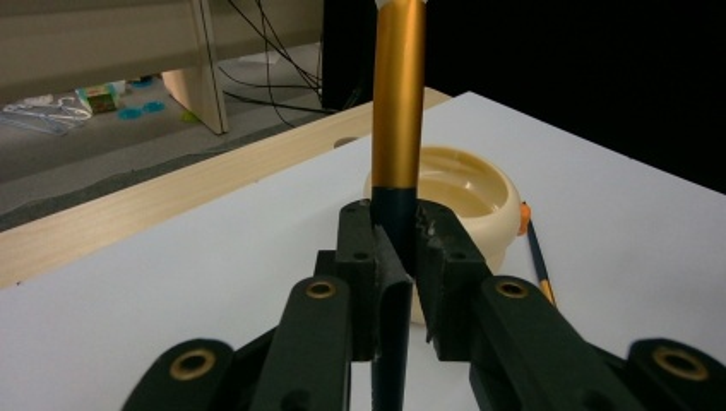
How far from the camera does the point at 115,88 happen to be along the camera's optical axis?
1881mm

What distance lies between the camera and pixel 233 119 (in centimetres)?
185.2

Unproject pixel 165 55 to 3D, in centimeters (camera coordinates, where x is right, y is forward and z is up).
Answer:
(-75.3, 141.3, 57.3)

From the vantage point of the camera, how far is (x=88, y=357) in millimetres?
233

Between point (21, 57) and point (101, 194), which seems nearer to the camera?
point (21, 57)

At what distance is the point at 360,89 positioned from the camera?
1.483m

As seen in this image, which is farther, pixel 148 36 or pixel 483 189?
pixel 148 36

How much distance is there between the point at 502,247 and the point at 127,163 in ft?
5.535

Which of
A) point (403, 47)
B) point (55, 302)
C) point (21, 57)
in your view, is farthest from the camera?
point (21, 57)

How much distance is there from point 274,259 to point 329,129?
10.50 inches

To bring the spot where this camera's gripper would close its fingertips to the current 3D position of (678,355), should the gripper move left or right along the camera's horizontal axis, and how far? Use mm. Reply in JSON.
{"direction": "right", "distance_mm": 34}

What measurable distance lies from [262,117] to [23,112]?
3.710 ft

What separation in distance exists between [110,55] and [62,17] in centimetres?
15.8

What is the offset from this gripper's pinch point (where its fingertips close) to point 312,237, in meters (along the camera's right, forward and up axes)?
(-0.054, 0.218, -0.022)

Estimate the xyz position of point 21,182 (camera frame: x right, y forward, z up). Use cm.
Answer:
(-130.6, 141.2, 8.6)

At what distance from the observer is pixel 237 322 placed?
10.23 inches

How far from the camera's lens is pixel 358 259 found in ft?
0.228

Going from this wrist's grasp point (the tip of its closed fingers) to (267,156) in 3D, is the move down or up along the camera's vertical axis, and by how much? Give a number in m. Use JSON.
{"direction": "up", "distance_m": 0.066}

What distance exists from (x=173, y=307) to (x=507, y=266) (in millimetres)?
268

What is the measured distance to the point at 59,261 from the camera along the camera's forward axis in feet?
1.038

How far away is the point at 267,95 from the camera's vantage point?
2048mm

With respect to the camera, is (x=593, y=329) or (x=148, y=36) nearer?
(x=593, y=329)

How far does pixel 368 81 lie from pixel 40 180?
1329 mm

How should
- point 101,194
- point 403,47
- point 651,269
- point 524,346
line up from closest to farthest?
1. point 524,346
2. point 403,47
3. point 651,269
4. point 101,194

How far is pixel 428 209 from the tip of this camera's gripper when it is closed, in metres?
0.024

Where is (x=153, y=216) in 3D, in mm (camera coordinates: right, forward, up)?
(-206, 366, -12)

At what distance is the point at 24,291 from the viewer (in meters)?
0.266
